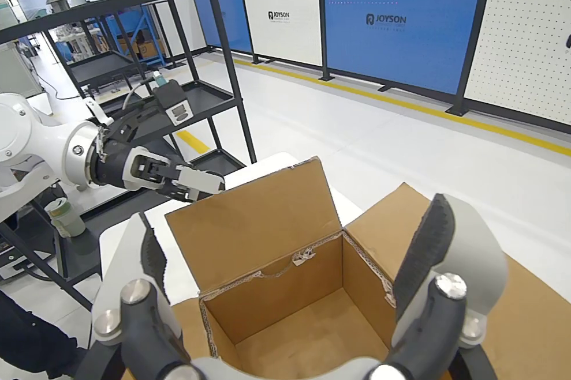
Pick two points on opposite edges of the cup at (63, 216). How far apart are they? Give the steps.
True span ≈ 13.9 cm
Opposite edges: (52, 201), (77, 236)
Span in pixels = √((77 − 52)² + (236 − 201)²) = 43 px
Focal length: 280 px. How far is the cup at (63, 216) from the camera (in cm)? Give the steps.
Depth = focal length × true span ÷ span in pixels = 280 × 13.9 ÷ 43 = 90.5 cm
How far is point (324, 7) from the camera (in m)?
2.517
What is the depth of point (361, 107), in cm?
241.6
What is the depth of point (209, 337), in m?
0.352
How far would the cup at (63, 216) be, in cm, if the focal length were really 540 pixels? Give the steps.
Depth = focal length × true span ÷ span in pixels = 540 × 13.9 ÷ 43 = 174.6 cm
